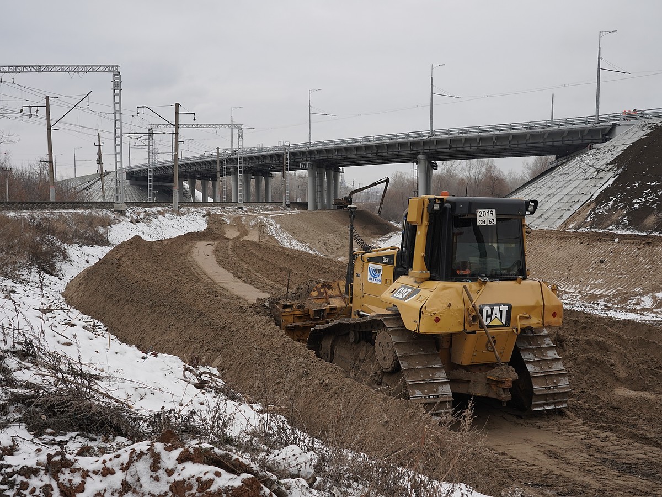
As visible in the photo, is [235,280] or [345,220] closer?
[235,280]

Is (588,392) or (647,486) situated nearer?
(647,486)

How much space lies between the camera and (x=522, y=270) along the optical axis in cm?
695

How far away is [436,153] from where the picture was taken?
4859 centimetres

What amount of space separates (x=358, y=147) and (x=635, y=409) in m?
49.6

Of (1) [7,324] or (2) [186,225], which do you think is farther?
(2) [186,225]

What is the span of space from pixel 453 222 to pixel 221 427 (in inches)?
152

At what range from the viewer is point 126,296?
1377 centimetres

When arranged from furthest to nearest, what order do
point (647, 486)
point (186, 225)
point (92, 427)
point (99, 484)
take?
point (186, 225)
point (647, 486)
point (92, 427)
point (99, 484)

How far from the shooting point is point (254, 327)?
32.8 ft

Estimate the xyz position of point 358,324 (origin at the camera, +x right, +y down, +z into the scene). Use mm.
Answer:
(438, 1216, 7934)

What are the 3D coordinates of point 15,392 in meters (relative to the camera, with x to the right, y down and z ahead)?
(-2.71, 1.24, 4.26)

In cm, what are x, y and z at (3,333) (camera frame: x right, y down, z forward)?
(-375, 97, 566)

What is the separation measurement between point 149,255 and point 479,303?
56.2 ft

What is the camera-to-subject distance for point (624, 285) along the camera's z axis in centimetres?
1577

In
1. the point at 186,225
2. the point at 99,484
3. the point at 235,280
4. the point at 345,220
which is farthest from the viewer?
the point at 345,220

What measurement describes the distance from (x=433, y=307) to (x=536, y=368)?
6.30 feet

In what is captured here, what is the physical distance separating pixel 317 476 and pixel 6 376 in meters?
3.10

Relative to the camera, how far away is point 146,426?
435 centimetres

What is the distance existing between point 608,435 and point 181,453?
5.43 m

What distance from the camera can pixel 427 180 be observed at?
4944cm

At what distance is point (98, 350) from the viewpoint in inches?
274

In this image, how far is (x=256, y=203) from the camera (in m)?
57.6
